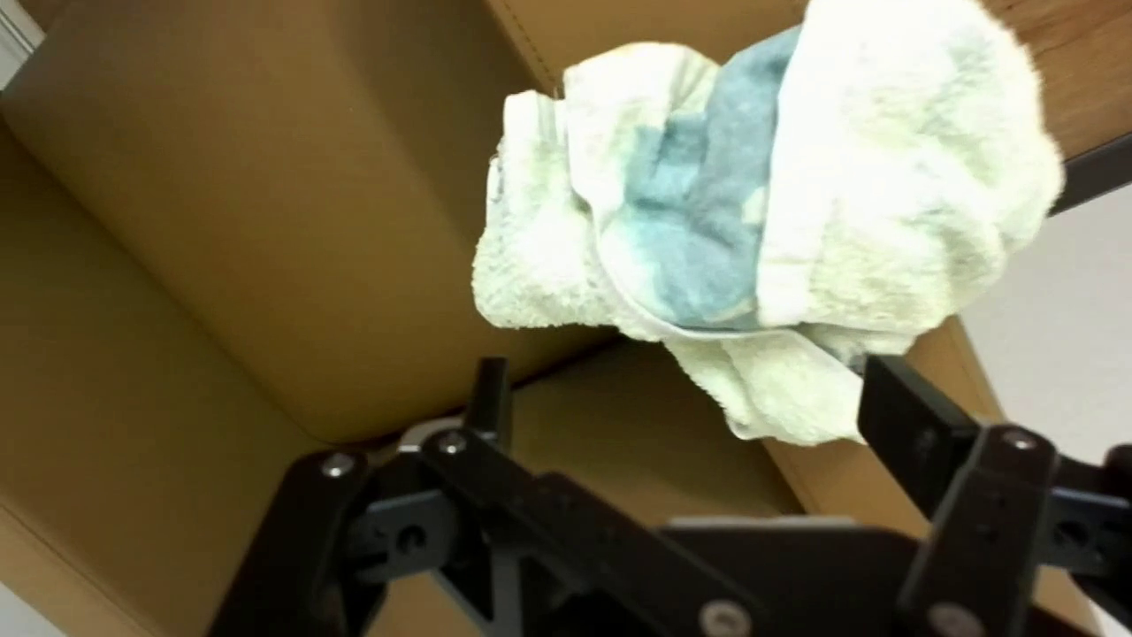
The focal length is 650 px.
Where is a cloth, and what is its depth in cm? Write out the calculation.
Pixel: (650, 237)
Opposite edges: (486, 222), (1039, 222)
Size in the image = 1039 - 486 = 553 px
Physical size: about 19.9 cm
Distance = focal length * physical size / size in the image = 650 * 19.9 / 553 = 23.4 cm
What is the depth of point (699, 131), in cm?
23.7
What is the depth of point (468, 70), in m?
0.481
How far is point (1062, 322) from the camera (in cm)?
69.1
